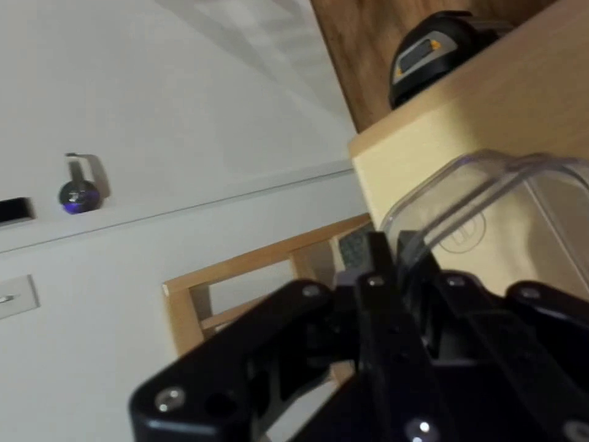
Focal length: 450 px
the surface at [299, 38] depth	163.6cm
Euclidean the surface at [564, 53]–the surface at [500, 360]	31.5cm
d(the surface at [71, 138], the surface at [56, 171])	9.7cm
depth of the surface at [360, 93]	161.1cm
